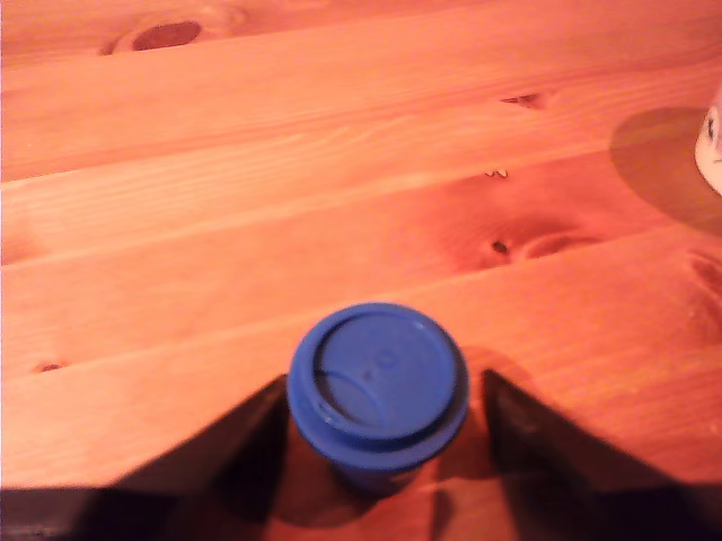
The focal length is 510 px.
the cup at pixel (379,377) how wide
Approx. 1.4 in.

